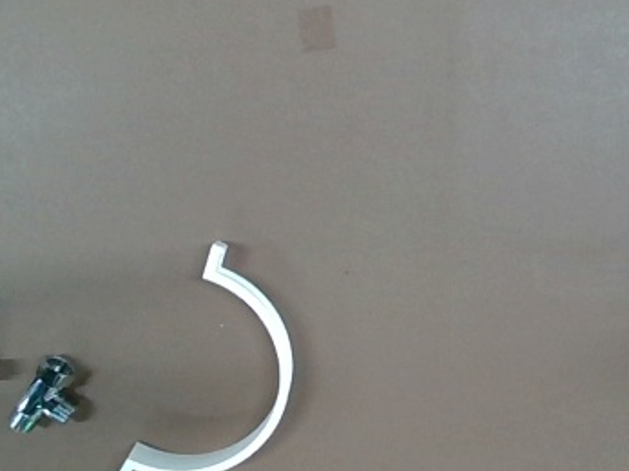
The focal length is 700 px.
What's the as-the-crow-flies distance from the spot at (359,236) to the white clip seen at (283,374)? Give it in centimetres. No need to be exact. Number only. -> 12
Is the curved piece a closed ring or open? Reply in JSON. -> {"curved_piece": "open"}
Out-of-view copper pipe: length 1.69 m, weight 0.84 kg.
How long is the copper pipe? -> The copper pipe is 1.69 m long.
Give the depth of the spot at (613,69) relative to the camera. Give it in centimetres. No need to be exact. Number only. -> 49
If I'm looking through this camera, how far away is the white clip seen at (283,374)? Give it in centimetres. No need to be exact. Number only. -> 52
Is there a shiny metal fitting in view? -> Yes, there is a shiny metal fitting on the left.
Tell me the distance from the viewpoint to the spot at (149,22). Give it in centimetres. No need to be exact. Number only. -> 51
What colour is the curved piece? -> The curved piece is white.
